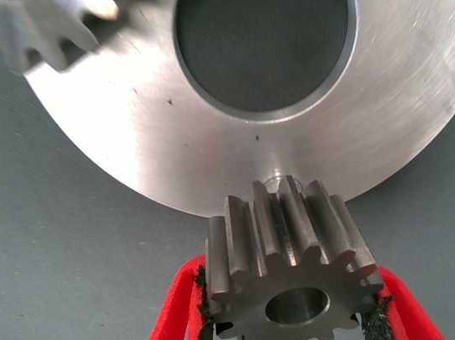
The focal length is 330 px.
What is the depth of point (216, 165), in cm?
11.0
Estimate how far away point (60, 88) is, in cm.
9.0
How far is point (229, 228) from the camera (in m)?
0.074
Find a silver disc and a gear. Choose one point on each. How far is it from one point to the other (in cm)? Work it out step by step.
Silver disc: pixel (128, 103), depth ≈ 9.5 cm
Gear: pixel (292, 272), depth ≈ 6.9 cm
Difference in the image plane ≈ 6.2 cm
Depth difference = 9.5 − 6.9 = 2.6 cm
Total distance = √(difference in the image plane² + depth difference²) = √(6.2² + 2.6²) = 6.7 cm
